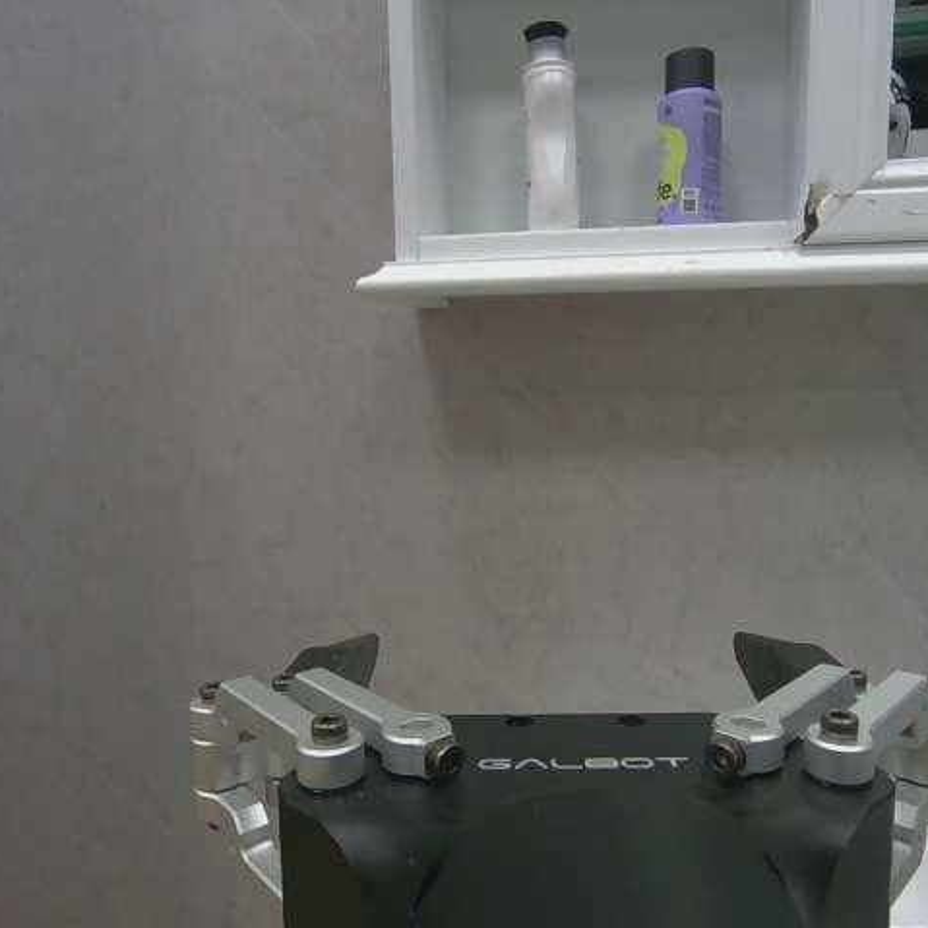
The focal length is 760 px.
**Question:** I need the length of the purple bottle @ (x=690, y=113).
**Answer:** 114mm

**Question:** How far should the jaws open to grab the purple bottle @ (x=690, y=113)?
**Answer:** 40mm

